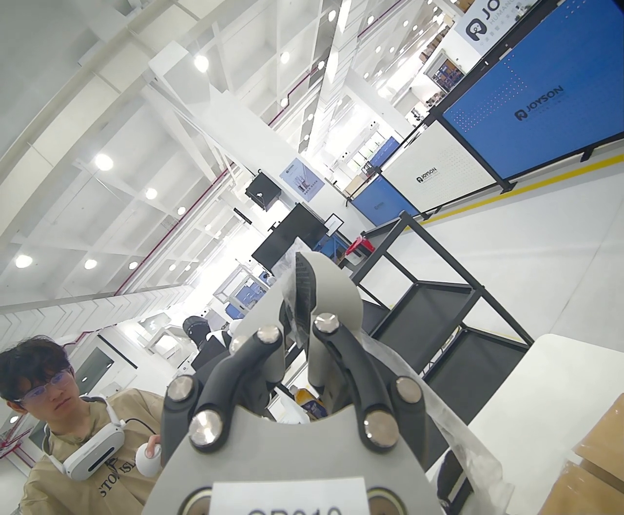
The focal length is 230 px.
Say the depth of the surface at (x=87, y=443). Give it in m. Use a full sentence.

The distance from the camera to the surface at (x=87, y=443) is 0.58 meters.

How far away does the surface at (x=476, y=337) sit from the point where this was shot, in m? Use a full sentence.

The scene depth at the surface at (x=476, y=337) is 1.01 meters.

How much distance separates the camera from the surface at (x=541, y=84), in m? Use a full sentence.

The surface at (x=541, y=84) has a depth from the camera of 1.49 meters.

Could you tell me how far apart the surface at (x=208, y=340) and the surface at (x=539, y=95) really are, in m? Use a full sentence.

As the crow flies, the surface at (x=208, y=340) to the surface at (x=539, y=95) is 2.94 meters.

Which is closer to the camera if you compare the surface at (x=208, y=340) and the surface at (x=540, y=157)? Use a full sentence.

Of the surface at (x=208, y=340) and the surface at (x=540, y=157), nearest the camera position is the surface at (x=208, y=340).

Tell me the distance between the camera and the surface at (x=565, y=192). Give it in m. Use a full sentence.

From the viewpoint of this photo, the surface at (x=565, y=192) is 1.60 meters away.

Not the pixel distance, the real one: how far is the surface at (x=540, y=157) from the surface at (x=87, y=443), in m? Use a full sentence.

The estimated distance from the surface at (x=87, y=443) to the surface at (x=540, y=157) is 3.16 meters.

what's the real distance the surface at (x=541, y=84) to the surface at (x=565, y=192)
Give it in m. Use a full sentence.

The surface at (x=541, y=84) and the surface at (x=565, y=192) sit about 0.80 meters from each other.

